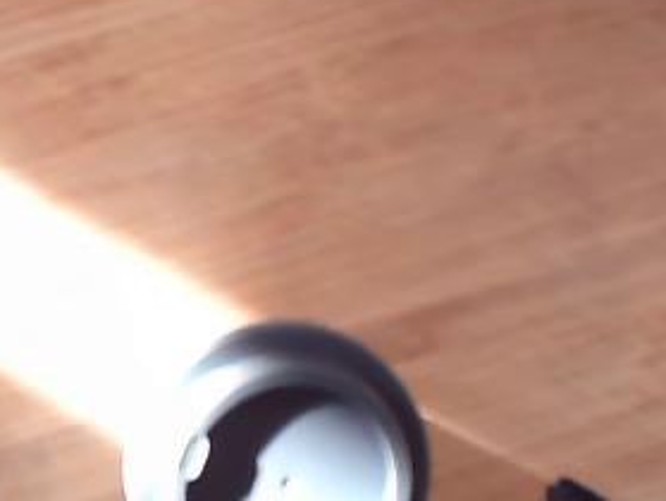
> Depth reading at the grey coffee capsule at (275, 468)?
138 mm
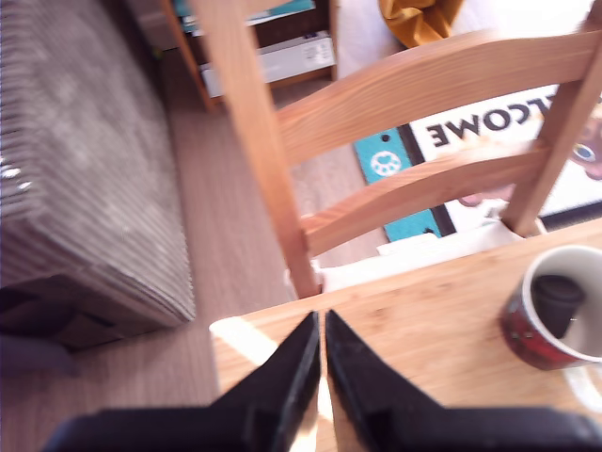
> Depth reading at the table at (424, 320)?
381 mm
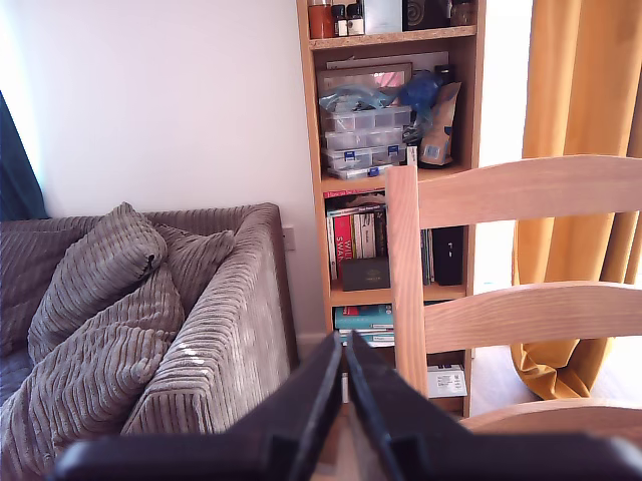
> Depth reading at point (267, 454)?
55 mm
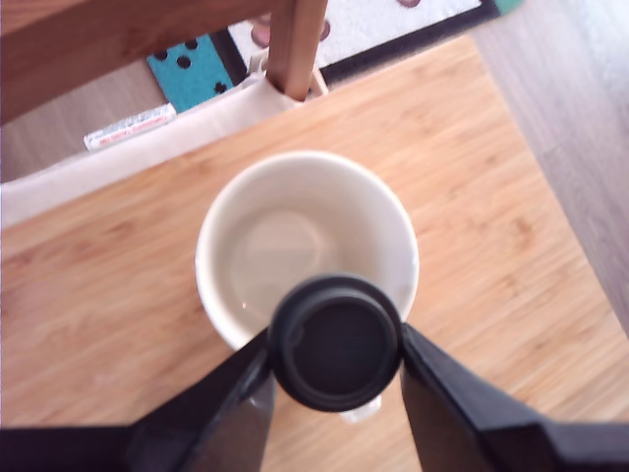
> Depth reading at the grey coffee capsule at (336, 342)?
116 mm
